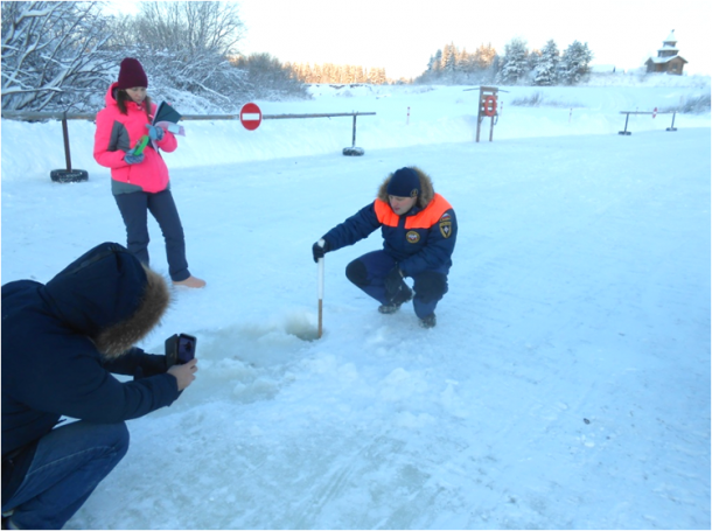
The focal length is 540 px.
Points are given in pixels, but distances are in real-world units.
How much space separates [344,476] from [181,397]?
1.06 metres

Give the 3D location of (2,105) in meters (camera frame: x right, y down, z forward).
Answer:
(-7.26, -3.29, 11.03)

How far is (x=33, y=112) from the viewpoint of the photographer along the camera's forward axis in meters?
8.44

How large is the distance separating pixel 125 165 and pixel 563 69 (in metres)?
58.1

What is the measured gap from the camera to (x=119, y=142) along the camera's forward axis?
3.98m

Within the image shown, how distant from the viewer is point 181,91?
57.1ft

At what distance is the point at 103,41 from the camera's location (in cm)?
1122

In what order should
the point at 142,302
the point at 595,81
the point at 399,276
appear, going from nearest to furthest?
the point at 142,302 → the point at 399,276 → the point at 595,81

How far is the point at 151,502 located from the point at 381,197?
2.29 metres

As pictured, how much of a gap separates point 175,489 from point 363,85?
57.2m

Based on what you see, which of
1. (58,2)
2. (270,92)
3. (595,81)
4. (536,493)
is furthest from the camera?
(595,81)

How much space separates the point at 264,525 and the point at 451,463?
849 mm

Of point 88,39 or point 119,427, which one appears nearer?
point 119,427

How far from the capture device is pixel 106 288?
1.63m

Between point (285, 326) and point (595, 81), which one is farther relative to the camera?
point (595, 81)

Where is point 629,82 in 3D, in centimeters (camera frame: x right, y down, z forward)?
(2750, -1841, 5388)

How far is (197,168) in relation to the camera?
33.0 feet

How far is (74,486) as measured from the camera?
6.06 ft

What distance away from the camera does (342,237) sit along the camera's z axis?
146 inches

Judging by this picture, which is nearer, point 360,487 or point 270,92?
point 360,487

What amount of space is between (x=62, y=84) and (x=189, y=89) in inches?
340

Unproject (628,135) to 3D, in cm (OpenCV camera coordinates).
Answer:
(1129, -537, 2222)

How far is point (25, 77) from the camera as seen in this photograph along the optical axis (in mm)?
11078
